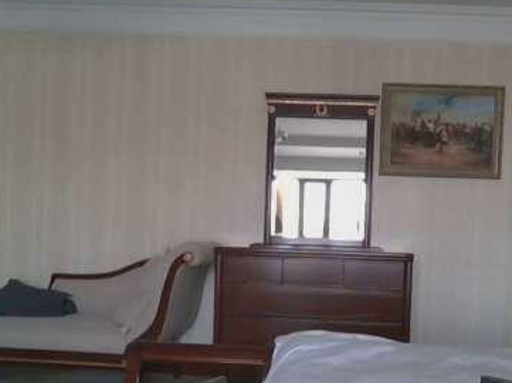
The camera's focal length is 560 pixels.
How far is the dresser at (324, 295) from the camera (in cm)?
328.8
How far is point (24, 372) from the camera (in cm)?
356.8
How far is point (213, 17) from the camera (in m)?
3.715
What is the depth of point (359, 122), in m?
3.674
